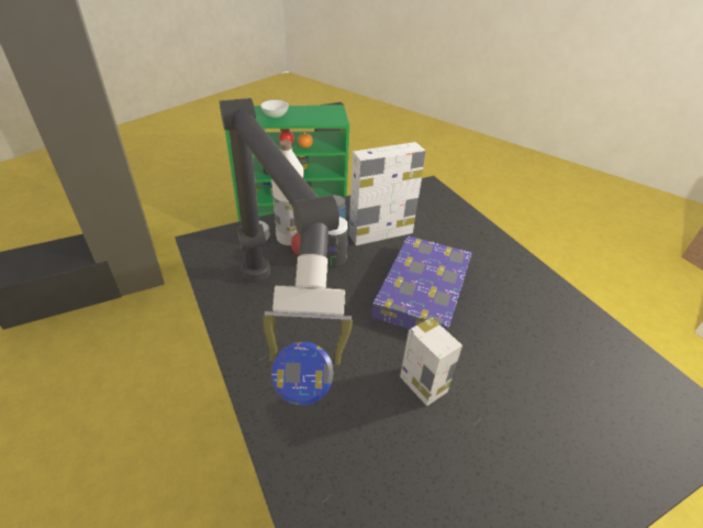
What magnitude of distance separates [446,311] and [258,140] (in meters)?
0.595

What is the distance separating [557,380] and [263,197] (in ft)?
6.703

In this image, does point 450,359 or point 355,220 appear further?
point 355,220

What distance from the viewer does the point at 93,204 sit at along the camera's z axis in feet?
6.815

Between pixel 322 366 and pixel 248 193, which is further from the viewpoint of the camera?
pixel 248 193

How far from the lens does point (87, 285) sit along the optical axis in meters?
2.300

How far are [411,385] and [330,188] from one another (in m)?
1.966

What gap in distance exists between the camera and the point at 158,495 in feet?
5.477

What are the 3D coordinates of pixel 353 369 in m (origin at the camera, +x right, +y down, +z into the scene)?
(0.004, 0.239, 1.009)

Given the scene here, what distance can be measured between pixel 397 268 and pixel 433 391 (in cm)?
38.1

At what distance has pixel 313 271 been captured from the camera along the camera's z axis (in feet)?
2.252

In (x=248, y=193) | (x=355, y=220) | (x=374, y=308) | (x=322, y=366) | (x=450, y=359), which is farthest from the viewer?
(x=355, y=220)

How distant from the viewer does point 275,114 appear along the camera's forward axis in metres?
2.360

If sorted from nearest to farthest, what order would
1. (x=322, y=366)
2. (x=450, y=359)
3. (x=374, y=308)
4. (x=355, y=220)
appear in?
(x=322, y=366) → (x=450, y=359) → (x=374, y=308) → (x=355, y=220)

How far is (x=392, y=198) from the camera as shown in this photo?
4.252ft

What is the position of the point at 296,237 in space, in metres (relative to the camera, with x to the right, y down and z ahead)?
(-0.158, -0.077, 1.265)

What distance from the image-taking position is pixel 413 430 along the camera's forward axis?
0.900 m

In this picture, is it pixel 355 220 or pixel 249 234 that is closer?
pixel 249 234

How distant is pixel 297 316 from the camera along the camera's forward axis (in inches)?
26.99

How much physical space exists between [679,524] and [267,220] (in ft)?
6.205

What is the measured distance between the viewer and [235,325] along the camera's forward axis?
3.591 ft

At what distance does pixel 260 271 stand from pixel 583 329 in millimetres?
853

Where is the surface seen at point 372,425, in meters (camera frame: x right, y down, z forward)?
(0.044, 0.329, 0.906)
